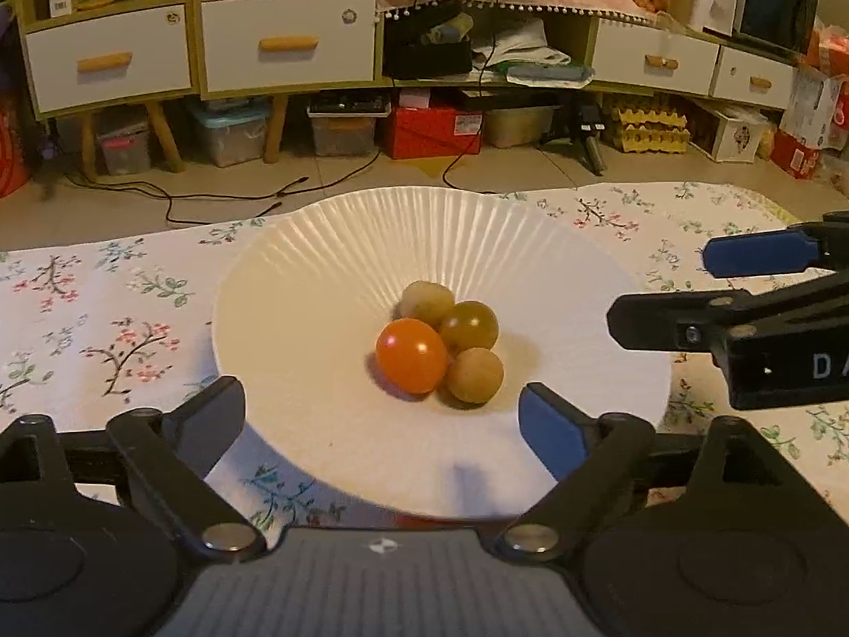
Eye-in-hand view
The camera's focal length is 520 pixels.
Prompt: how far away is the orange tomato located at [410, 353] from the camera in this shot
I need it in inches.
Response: Depth: 9 in.

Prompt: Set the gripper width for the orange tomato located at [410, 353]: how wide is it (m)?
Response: Around 0.04 m, I'd say.

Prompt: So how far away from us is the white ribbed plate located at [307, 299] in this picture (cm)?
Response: The camera is 26 cm from the white ribbed plate located at [307, 299].

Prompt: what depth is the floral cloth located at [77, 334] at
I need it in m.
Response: I'd estimate 0.26 m.

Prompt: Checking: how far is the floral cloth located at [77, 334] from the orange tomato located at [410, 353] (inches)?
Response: About 7 in, straight-line.

